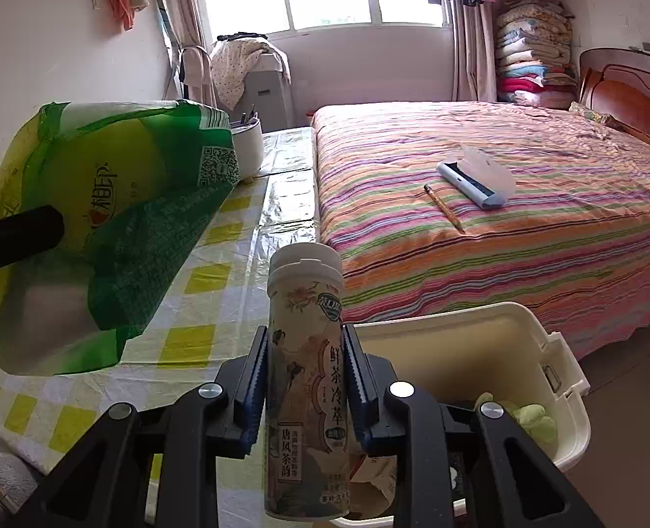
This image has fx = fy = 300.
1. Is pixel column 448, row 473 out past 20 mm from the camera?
Yes.
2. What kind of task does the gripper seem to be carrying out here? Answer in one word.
Tidying
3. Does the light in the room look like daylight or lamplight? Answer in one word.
Daylight
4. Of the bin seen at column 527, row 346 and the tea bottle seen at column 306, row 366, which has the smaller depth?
The tea bottle.
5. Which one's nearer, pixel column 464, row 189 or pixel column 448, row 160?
Pixel column 464, row 189.
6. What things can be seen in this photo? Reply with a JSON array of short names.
["black gripper", "printed cylindrical container", "green and yellow bag", "checked table cover", "white cup", "cream plastic bin", "bed", "striped bedspread", "pile of folded bedding", "curtains", "window"]
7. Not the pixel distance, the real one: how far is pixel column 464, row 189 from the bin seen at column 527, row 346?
278 mm.
